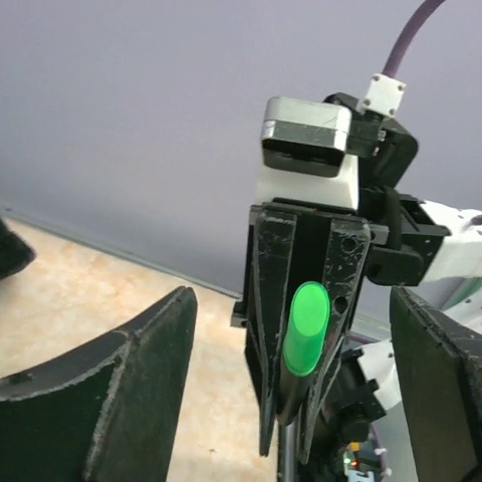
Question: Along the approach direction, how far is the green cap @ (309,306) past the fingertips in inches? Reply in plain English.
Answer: 0.4 inches forward.

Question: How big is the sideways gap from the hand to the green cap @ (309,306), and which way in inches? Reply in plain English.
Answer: Should be 0.3 inches to the right.

